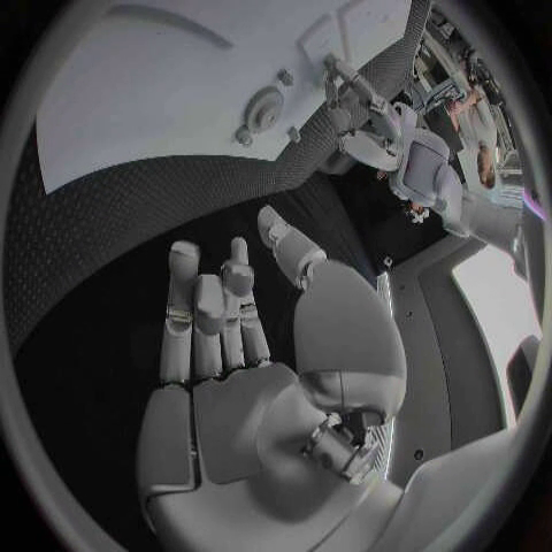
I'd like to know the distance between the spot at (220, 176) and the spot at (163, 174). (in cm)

11.5 centimetres

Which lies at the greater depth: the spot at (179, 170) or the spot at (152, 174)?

The spot at (179, 170)

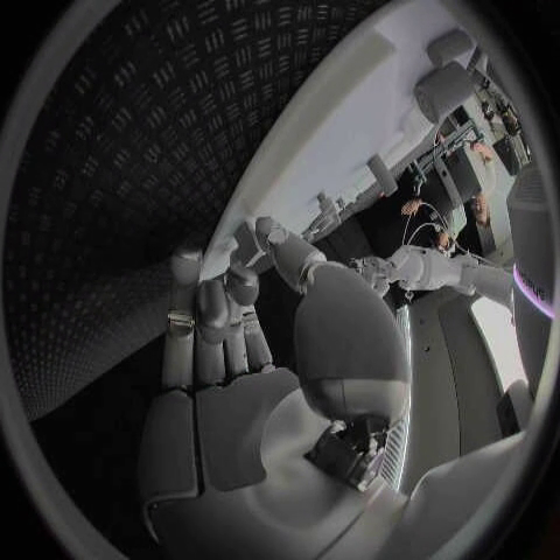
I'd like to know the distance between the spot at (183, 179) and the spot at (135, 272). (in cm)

6.4 centimetres

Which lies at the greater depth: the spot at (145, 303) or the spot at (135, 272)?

The spot at (145, 303)

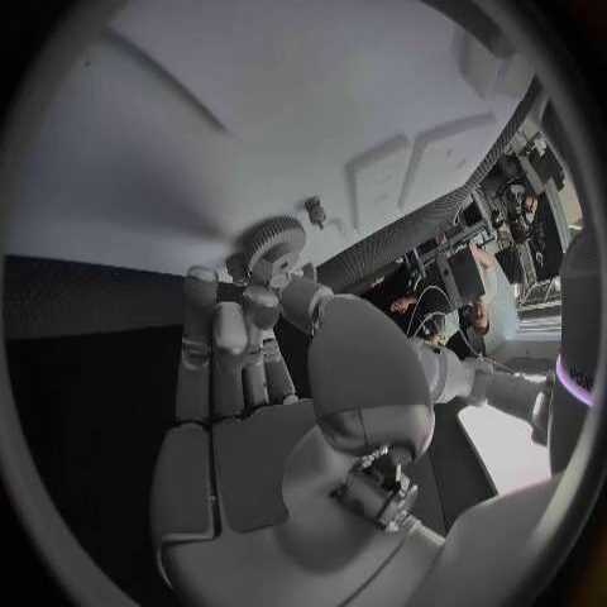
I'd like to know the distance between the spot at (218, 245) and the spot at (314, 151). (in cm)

9.3 centimetres

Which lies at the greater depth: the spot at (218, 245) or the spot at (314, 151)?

The spot at (218, 245)

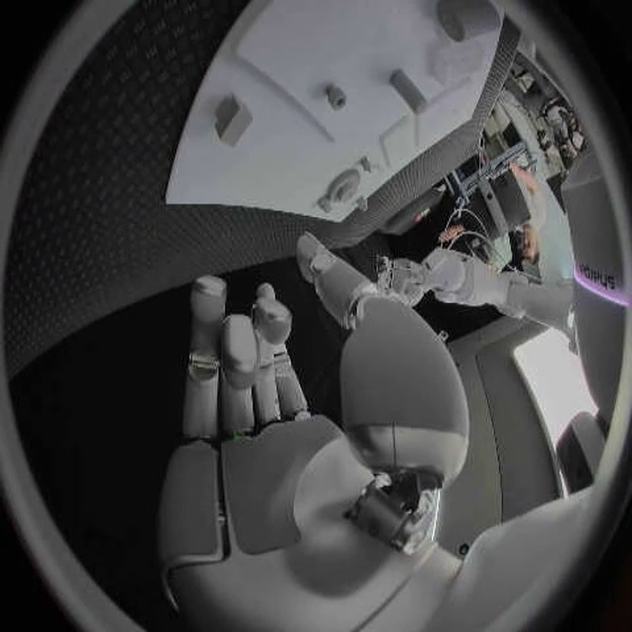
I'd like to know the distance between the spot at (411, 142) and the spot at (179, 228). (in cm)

35.3 centimetres

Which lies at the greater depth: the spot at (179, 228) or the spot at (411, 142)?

The spot at (411, 142)

